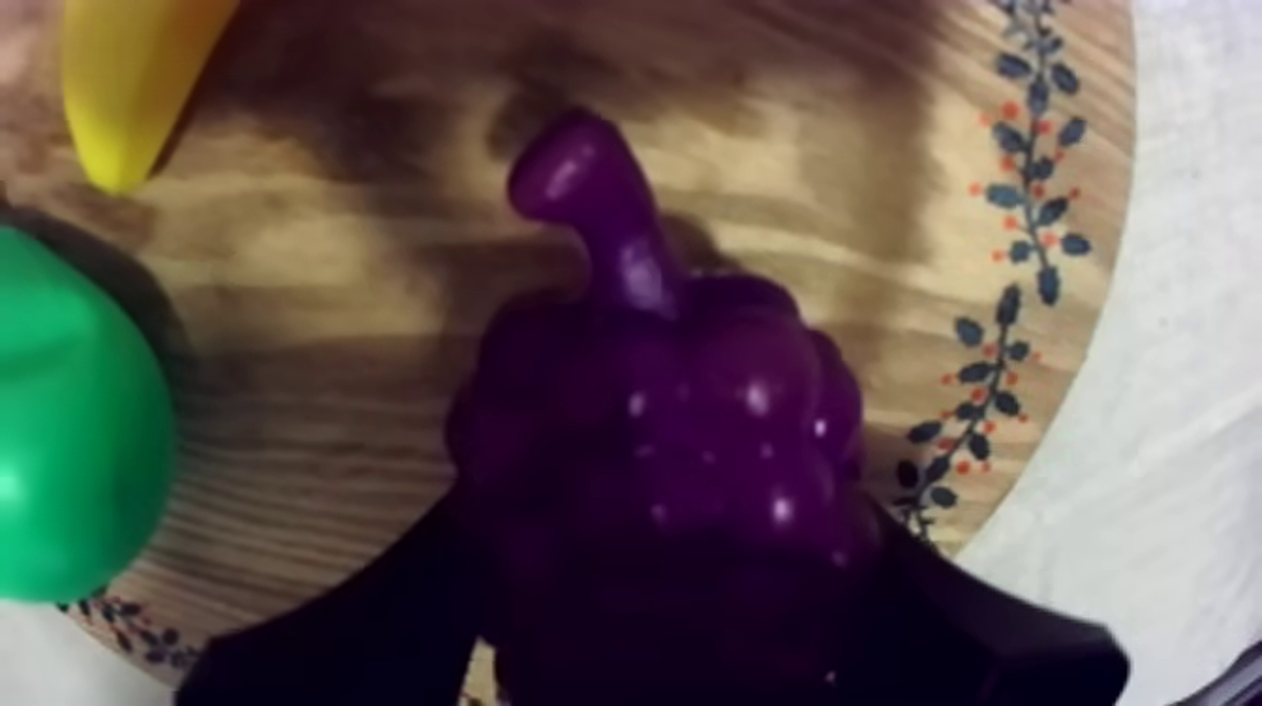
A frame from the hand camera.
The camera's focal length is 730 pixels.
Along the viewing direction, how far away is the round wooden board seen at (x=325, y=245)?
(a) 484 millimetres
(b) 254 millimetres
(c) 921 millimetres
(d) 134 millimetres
d
